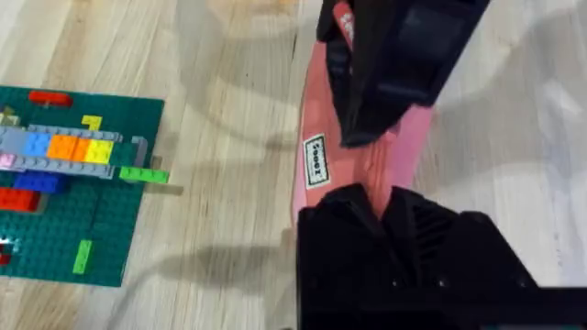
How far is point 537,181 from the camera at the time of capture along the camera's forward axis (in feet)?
0.933

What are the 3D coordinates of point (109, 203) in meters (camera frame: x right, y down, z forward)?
(-0.148, 0.029, 0.272)

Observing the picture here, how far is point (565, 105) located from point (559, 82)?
0.024 metres

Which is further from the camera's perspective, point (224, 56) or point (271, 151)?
point (224, 56)

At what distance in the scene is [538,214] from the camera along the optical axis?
0.276 m

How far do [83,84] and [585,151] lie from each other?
1.496ft

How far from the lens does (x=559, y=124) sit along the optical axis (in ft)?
0.987

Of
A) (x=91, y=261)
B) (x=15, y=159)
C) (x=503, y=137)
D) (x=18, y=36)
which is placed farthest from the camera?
(x=18, y=36)

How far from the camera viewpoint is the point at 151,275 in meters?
0.259

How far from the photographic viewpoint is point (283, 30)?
0.329m

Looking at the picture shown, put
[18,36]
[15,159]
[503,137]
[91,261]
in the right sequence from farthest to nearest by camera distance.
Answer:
[18,36]
[503,137]
[91,261]
[15,159]

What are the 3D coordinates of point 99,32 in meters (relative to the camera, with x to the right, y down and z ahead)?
(-0.188, -0.133, 0.327)

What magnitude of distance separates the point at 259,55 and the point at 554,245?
30.1 cm

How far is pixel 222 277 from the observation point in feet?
0.850

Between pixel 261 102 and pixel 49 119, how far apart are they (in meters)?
0.187

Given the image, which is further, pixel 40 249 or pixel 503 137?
pixel 503 137

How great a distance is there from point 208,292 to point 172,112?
0.159 meters

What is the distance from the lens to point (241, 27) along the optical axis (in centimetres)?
33.0

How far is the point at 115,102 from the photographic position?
301 millimetres

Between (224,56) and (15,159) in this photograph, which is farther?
(224,56)

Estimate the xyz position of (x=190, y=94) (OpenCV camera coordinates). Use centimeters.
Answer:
(-9.2, -6.8, 30.7)

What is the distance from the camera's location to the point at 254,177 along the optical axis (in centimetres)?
28.4

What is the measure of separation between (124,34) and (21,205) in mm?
181
